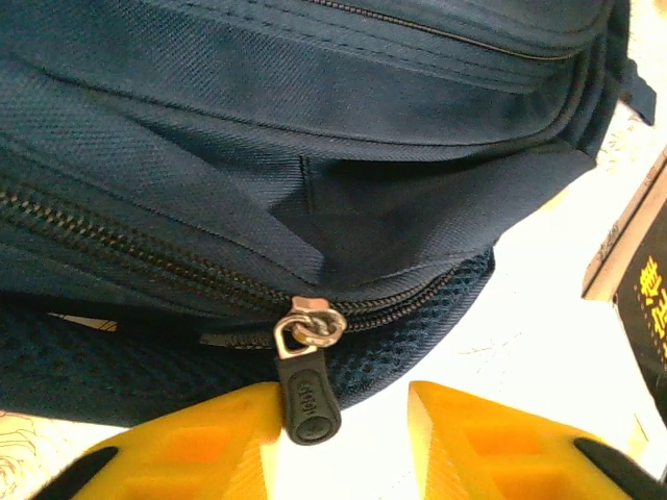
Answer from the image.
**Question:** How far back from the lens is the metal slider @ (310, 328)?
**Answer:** ~9 cm

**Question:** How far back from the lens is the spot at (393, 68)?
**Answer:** ~11 cm

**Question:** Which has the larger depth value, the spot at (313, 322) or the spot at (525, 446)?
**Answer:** the spot at (313, 322)

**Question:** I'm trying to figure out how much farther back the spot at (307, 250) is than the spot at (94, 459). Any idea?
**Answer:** ~3 cm

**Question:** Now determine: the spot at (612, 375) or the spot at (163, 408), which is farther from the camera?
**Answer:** the spot at (612, 375)

